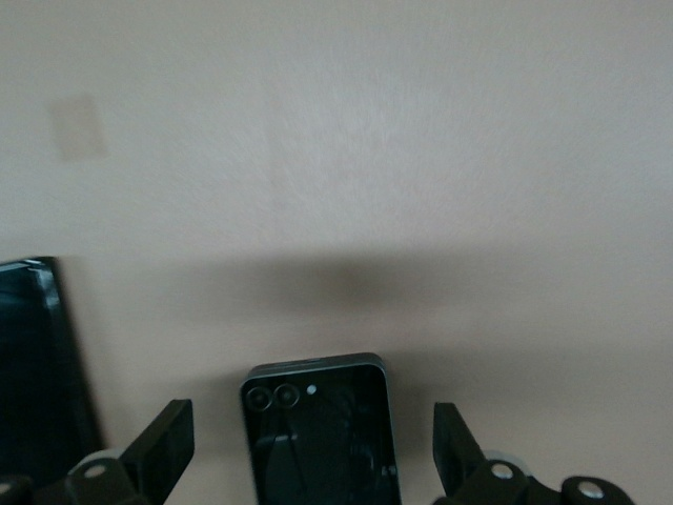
point [294, 417] camera depth - 7.5 inches
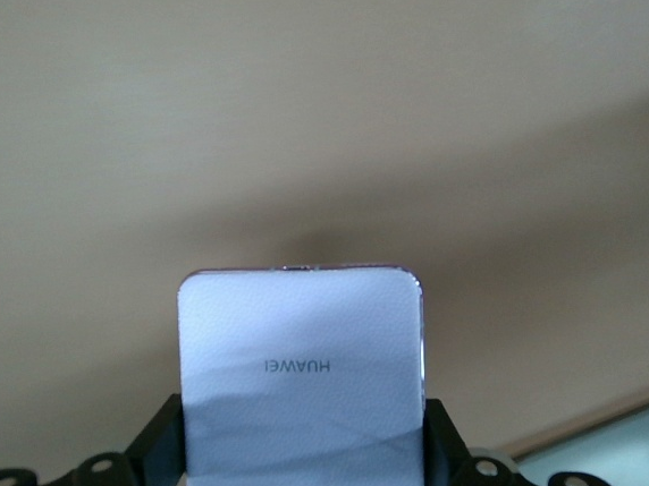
point [109, 402] camera depth - 11.8 inches
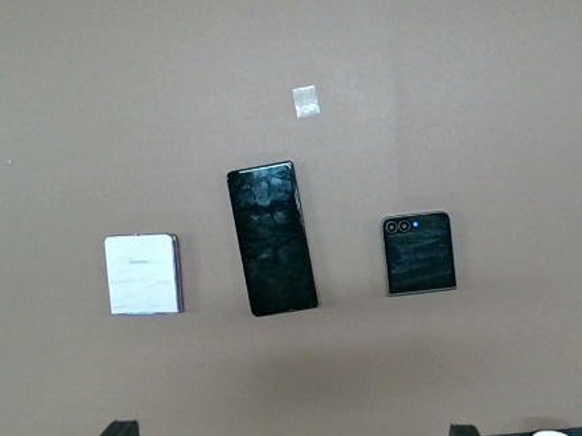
point [185, 73] camera depth - 21.9 inches
